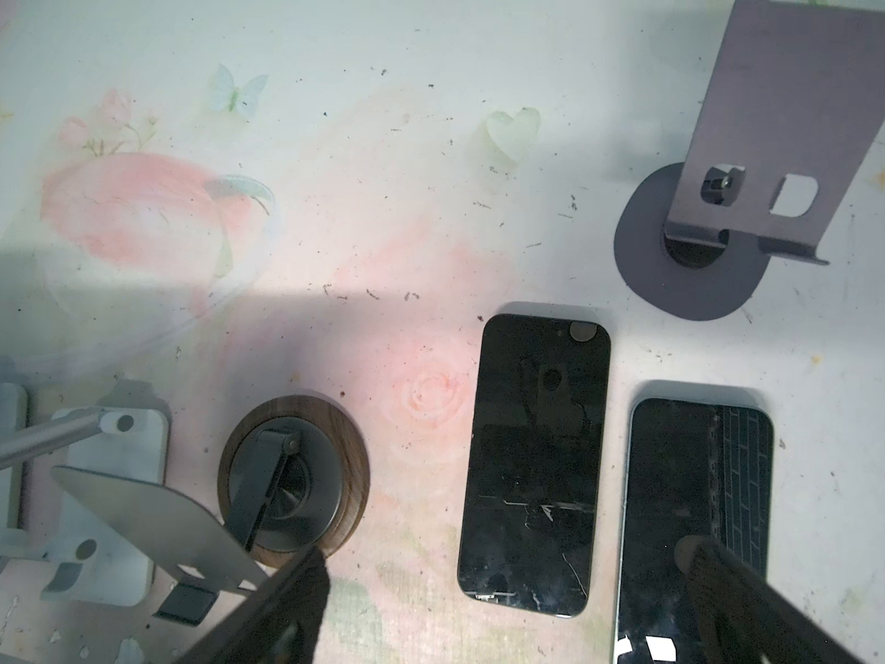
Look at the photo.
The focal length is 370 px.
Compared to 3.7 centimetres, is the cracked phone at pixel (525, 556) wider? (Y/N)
Y

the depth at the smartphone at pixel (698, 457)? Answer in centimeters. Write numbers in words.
twenty centimetres

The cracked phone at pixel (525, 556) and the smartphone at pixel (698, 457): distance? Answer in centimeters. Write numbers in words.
eleven centimetres

